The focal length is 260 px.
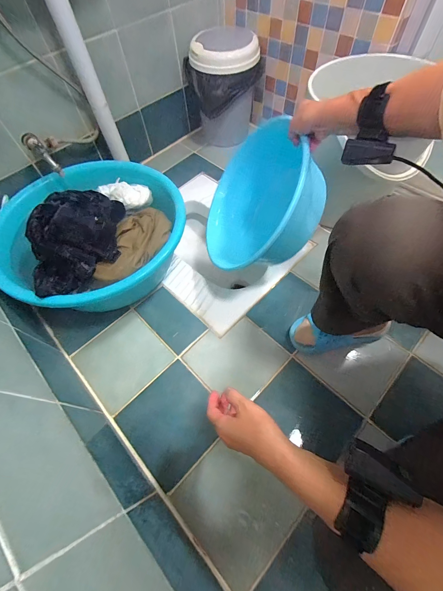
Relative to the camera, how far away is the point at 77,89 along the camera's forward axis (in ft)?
2.398

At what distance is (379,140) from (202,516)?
699mm

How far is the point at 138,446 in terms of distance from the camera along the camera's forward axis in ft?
1.795

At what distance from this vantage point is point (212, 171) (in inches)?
42.32

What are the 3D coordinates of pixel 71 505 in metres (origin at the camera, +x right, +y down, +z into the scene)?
(-0.165, 0.232, 0.286)

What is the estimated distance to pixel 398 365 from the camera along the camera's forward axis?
60.9 centimetres

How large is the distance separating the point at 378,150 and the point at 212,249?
0.387 m

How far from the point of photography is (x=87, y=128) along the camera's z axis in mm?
819

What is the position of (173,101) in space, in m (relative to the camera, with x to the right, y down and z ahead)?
(-0.179, -0.730, 0.979)

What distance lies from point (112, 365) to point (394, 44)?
1106 mm

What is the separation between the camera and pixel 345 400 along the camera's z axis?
0.581 m

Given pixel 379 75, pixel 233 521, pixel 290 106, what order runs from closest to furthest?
pixel 233 521 < pixel 379 75 < pixel 290 106

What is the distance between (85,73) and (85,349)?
743mm

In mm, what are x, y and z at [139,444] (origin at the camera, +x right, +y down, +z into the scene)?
(-173, 314, 549)

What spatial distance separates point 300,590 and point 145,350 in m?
0.528

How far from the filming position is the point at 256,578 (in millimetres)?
444

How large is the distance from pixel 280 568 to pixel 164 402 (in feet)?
1.174

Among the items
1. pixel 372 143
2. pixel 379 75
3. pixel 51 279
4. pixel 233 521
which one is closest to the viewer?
pixel 372 143

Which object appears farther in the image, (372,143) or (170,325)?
(170,325)

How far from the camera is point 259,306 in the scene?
0.710 metres

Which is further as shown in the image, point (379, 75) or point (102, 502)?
point (379, 75)

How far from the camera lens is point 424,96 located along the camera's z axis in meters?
0.324

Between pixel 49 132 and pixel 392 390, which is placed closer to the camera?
pixel 392 390
